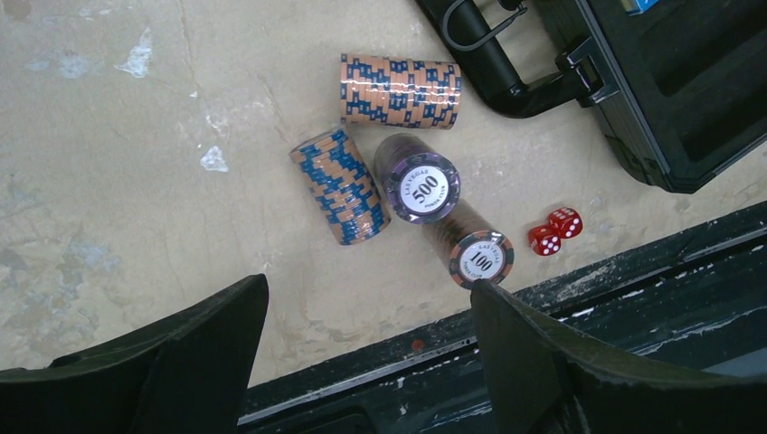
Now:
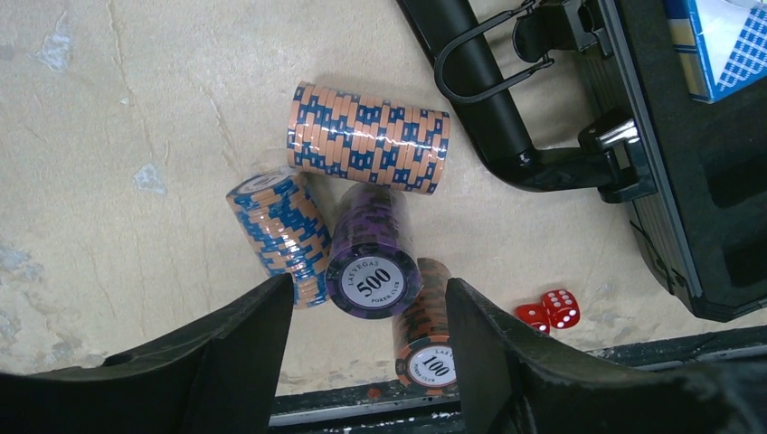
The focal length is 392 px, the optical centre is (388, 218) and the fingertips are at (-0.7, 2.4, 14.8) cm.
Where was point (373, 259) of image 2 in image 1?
[423, 168]
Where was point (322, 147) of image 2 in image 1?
[367, 96]
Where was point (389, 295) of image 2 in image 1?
[438, 198]
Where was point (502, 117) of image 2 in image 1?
[494, 60]
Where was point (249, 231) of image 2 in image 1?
[313, 176]
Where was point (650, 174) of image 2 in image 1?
[611, 76]
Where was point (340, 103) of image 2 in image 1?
[376, 61]
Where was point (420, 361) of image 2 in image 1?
[468, 258]
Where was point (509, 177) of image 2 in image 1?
[506, 111]
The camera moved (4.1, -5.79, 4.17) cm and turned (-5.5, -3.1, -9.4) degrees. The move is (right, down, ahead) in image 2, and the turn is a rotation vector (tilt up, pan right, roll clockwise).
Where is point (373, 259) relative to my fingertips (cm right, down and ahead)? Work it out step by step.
In image 1: (423, 168)
Lens distortion: small
Corrected for the turn = (423, 168) rotated by (5.5, 3.1, 9.4) degrees = (456, 137)
Shift in y = 137 - 259 = -122 px
Pixels from centre = 137 - 218 = -81 px
Depth = (focal length * move down - pixels from centre * move ahead) / shift = (392 * (-5.79) - (-81) * 4.17) / (-122) = (-2269.68 - (-337.77)) / (-122) = -1931.91 / (-122) = 15.8 cm
Right of the camera = (x - centre x) * depth / focal length = (373 - 388) * 15.8 / 392 = -0.6 cm
Down from the camera = (y - centre y) * depth / focal length = (259 - 218) * 15.8 / 392 = 1.7 cm
Offset = (right, down, depth) - fingertips = (-0.6, 1.7, 15.8) - (-0.7, 2.4, 14.8) = (0.1, -0.7, 1.0) cm
Would the fingertips close on that exact spot? maybe
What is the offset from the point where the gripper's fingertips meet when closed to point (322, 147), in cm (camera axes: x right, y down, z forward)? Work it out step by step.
In image 1: (367, 96)
Lens distortion: small
Corrected for the turn = (367, 96) rotated by (5.5, 3.1, 9.4) degrees = (412, 53)
Shift in y = 53 - 147 = -94 px
Pixels from centre = 53 - 218 = -165 px
Depth = (focal length * move down - pixels from centre * move ahead) / shift = (392 * (-5.79) - (-165) * 4.17) / (-94) = (-2269.68 - (-688.05)) / (-94) = -1581.63 / (-94) = 16.8 cm
Right of the camera = (x - centre x) * depth / focal length = (322 - 388) * 16.8 / 392 = -2.8 cm
Down from the camera = (y - centre y) * depth / focal length = (147 - 218) * 16.8 / 392 = -3.0 cm
Offset = (right, down, depth) - fingertips = (-2.8, -3.0, 16.8) - (-0.7, 2.4, 14.8) = (-2.1, -5.4, 2.0) cm
Would the fingertips close on that exact spot? no
